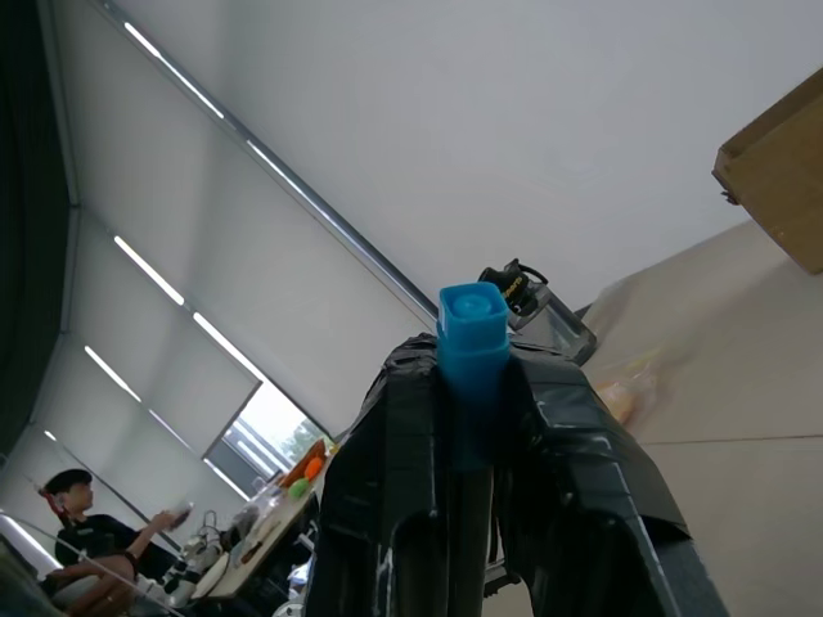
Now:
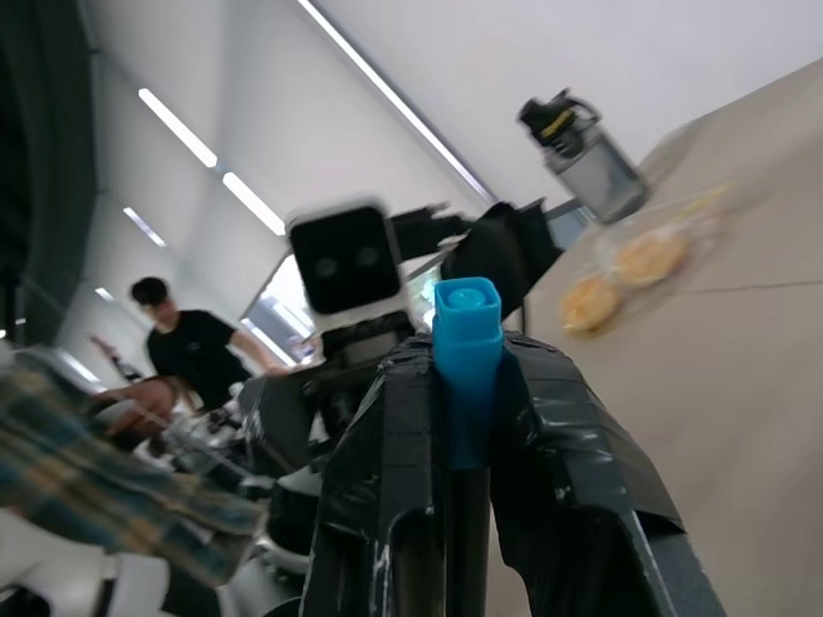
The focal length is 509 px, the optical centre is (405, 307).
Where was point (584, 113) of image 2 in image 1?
[534, 278]
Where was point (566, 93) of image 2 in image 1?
[516, 262]
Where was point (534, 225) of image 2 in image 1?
hidden
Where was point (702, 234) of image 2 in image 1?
[644, 391]
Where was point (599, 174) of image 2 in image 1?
[552, 328]
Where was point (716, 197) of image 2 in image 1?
[652, 355]
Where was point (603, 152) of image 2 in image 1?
[552, 311]
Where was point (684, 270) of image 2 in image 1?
[634, 422]
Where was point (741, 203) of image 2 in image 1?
[672, 361]
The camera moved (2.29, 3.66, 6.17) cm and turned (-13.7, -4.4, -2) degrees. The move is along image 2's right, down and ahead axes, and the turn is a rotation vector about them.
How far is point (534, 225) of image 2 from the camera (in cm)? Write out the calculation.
Match in image 1: hidden, so can't triangulate
Estimated depth ≈ 90.6 cm
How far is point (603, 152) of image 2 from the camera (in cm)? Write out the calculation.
Match in image 1: (552, 311)
Lens distortion: small
Without the rotation = (552, 311) rotated by (13.7, 4.4, 2) degrees = (602, 192)
Shift in y = 192 − 152 = 40 px
Pixels from centre = 192 − 307 = -115 px
Depth = (focal length × move down − pixels from centre × move ahead) / shift = (509 × 3.66 − (-115) × 6.17) / 40 = (1862.94 − (-709.55)) / 40 = 2572.49 / 40 = 64.3 cm
